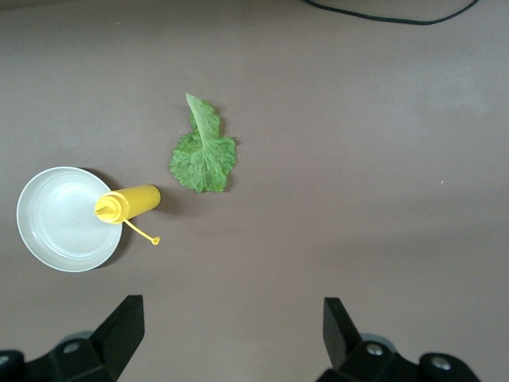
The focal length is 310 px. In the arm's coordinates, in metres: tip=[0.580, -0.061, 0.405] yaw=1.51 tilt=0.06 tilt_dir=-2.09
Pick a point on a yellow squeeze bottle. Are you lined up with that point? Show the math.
Yellow squeeze bottle: pixel (117, 206)
Spot straight below the gripper: (259, 204)
Offset right in the image ~ -0.192 m
Offset up in the image ~ 0.019 m
Image right, in the arm's axes = (cos(yaw), sin(yaw)) = (cos(1.51), sin(1.51)) = (0.061, 0.998)
Image up, in the arm's axes = (-sin(yaw), cos(yaw)) = (-0.998, 0.061)
Move = offset right * image right + offset up * image up = -0.192 * (0.061, 0.998) + 0.019 * (-0.998, 0.061) = (-0.031, -0.190) m
Goal = tip + move = (0.580, -0.061) + (-0.031, -0.190) = (0.549, -0.251) m
Length of the move = sqrt((-0.031)**2 + (-0.190)**2) = 0.193 m
Lined up (within 0.02 m)? 0.193 >= 0.02, so no
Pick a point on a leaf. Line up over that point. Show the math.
Leaf: pixel (203, 158)
Spot straight below the gripper: (259, 204)
Offset right in the image ~ -0.097 m
Offset up in the image ~ 0.085 m
Image right, in the arm's axes = (cos(yaw), sin(yaw)) = (cos(1.51), sin(1.51)) = (0.061, 0.998)
Image up, in the arm's axes = (-sin(yaw), cos(yaw)) = (-0.998, 0.061)
Move = offset right * image right + offset up * image up = -0.097 * (0.061, 0.998) + 0.085 * (-0.998, 0.061) = (-0.091, -0.092) m
Goal = tip + move = (0.580, -0.061) + (-0.091, -0.092) = (0.489, -0.153) m
Length of the move = sqrt((-0.091)**2 + (-0.092)**2) = 0.129 m
Lined up before the move (within 0.02 m)? 0.129 >= 0.02, so no
